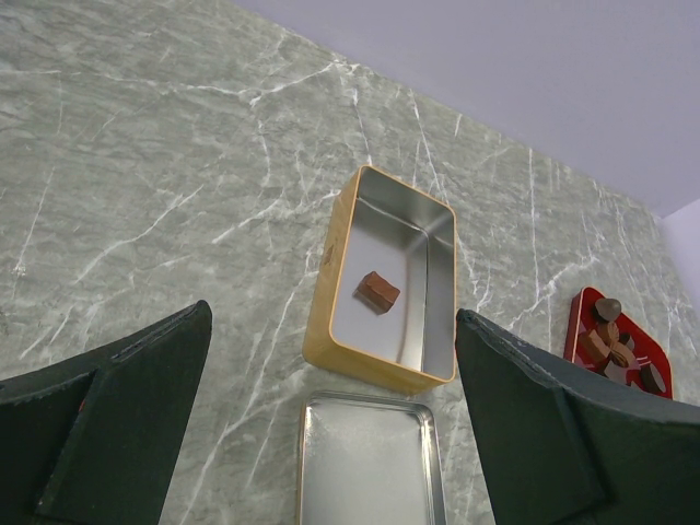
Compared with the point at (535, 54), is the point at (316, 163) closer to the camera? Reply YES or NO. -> YES.
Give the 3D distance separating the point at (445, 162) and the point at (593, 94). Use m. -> The straight-line distance between the point at (445, 162) and the point at (593, 94) is 0.270 meters.
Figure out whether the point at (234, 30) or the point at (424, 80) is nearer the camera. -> In this photo, of the point at (424, 80) and the point at (234, 30), the one closer to the camera is the point at (234, 30).
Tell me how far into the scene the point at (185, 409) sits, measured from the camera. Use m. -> From the lens, the point at (185, 409) is about 0.128 meters away.
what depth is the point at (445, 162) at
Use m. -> By my estimate, the point at (445, 162) is 0.568 meters from the camera.
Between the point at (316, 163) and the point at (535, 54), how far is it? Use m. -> From the point at (535, 54) to the point at (316, 163) it is 0.362 meters.
